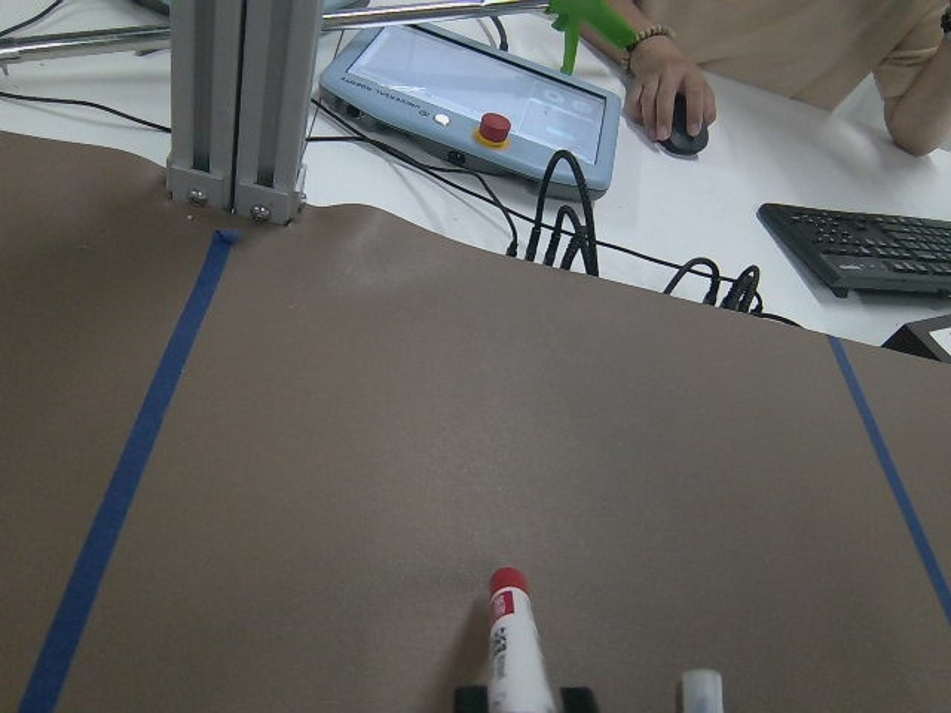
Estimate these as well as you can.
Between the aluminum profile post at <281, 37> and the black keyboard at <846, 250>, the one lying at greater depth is the black keyboard.
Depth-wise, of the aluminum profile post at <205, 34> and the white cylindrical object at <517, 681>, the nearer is the white cylindrical object.
